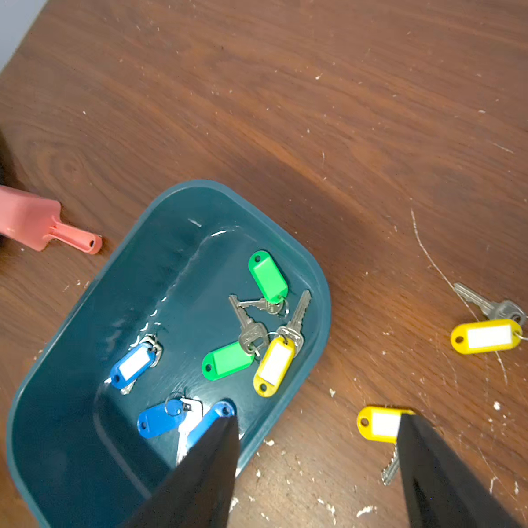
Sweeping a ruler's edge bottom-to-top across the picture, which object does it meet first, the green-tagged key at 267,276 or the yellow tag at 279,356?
The yellow tag.
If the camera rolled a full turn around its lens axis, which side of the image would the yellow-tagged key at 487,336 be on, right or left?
Right.
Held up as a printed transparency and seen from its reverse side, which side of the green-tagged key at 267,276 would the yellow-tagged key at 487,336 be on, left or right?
Left.
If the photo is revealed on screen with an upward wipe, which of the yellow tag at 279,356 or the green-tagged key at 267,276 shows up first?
The yellow tag.
